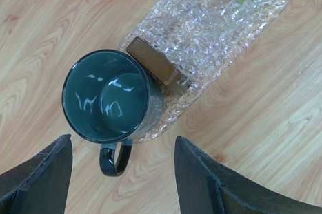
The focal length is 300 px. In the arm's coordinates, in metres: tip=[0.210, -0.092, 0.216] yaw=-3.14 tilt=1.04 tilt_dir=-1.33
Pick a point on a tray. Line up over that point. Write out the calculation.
Tray: at (214, 14)
Where the gripper would land: (188, 138)
Error right in the picture ≈ 0.035 m
Error up in the picture ≈ 0.115 m
Picture right, in the arm's axes = (cos(yaw), sin(yaw)) = (cos(-3.14), sin(-3.14)) = (-1.000, -0.002)
Picture up, in the arm's axes = (-sin(yaw), cos(yaw)) = (0.002, -1.000)
Move = error right × picture right + error up × picture up = 0.035 × (-1.000, -0.002) + 0.115 × (0.002, -1.000) = (-0.035, -0.115) m
New position = tip + move = (0.210, -0.092) + (-0.035, -0.115) = (0.175, -0.207) m
Length of the move = √((-0.035)² + (-0.115)²) = 0.120 m
Lined up already (within 0.02 m)? 0.120 ≥ 0.02, so no
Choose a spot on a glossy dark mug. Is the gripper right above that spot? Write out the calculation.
Glossy dark mug: at (107, 96)
Where the gripper would land: (188, 138)
Error right in the picture ≈ -0.096 m
Error up in the picture ≈ 0.050 m
Picture right, in the arm's axes = (cos(yaw), sin(yaw)) = (cos(-3.14), sin(-3.14)) = (-1.000, -0.002)
Picture up, in the arm's axes = (-sin(yaw), cos(yaw)) = (0.002, -1.000)
Move = error right × picture right + error up × picture up = -0.096 × (-1.000, -0.002) + 0.050 × (0.002, -1.000) = (0.096, -0.050) m
New position = tip + move = (0.210, -0.092) + (0.096, -0.050) = (0.306, -0.142) m
Length of the move = √(0.096² + (-0.050)²) = 0.108 m
Lined up (within 0.02 m)? 0.108 ≥ 0.02, so no
